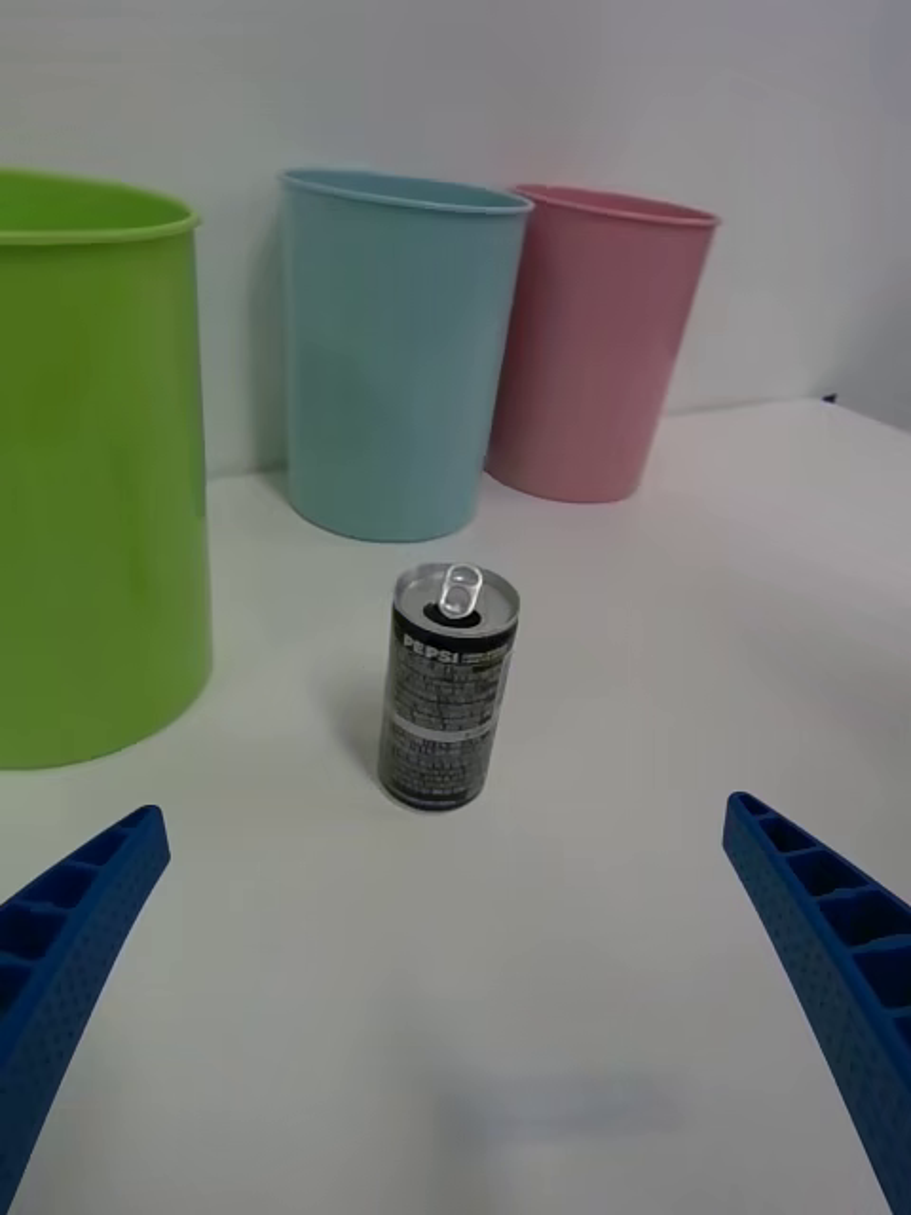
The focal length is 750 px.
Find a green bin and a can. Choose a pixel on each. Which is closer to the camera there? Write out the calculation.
Green bin: pixel (86, 466), depth ≈ 26.8 cm
Can: pixel (450, 688), depth ≈ 29.9 cm
Depths: 26.8 < 29.9
Closer to the camera: green bin
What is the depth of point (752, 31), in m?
0.641
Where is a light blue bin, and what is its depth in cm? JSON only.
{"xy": [397, 352], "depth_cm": 46.3}
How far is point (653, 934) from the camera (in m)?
0.299
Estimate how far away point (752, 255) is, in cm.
78.6
